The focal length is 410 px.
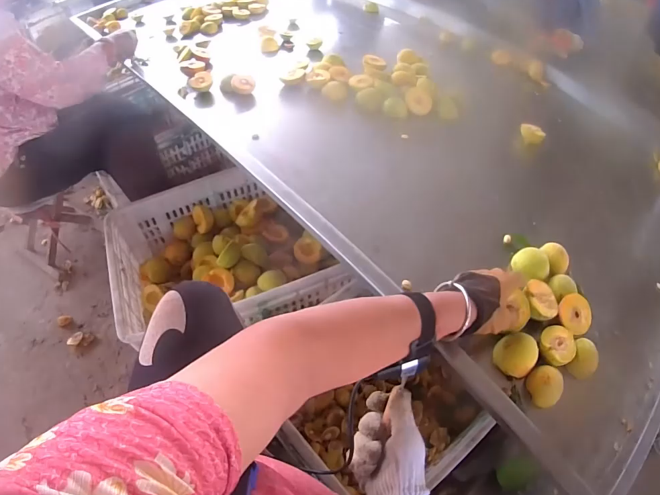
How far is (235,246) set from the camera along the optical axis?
80.5 cm

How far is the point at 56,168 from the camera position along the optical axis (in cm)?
79.8

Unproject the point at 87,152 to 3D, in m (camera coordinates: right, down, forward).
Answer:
(-0.566, -0.232, 0.833)

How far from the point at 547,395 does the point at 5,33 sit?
114.3 cm

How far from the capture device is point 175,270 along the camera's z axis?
934 mm

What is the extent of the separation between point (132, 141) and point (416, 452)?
0.936 meters

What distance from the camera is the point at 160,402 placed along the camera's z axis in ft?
0.663

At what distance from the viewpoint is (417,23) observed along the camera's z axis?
138.0 cm

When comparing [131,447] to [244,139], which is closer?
[131,447]

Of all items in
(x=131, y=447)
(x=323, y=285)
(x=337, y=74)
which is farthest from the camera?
(x=337, y=74)

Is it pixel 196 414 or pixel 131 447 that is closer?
pixel 131 447

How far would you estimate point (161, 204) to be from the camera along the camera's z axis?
0.903 metres

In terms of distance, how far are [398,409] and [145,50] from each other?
121.6 cm

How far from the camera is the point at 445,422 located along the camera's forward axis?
0.751 m

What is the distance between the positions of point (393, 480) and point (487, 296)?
230 millimetres

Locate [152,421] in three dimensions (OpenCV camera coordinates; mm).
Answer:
(-87, 91, 184)

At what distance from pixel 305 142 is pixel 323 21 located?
74.9cm

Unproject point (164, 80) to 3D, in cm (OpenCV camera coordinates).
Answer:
(-44.3, -47.2, 100.9)

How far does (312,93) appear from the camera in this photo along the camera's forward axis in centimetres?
92.1

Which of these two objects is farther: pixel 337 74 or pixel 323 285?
pixel 337 74

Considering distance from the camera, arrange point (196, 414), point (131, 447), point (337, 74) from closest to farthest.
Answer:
point (131, 447) < point (196, 414) < point (337, 74)

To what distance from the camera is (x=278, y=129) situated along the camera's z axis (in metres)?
0.843

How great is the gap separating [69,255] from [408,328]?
1.042 metres
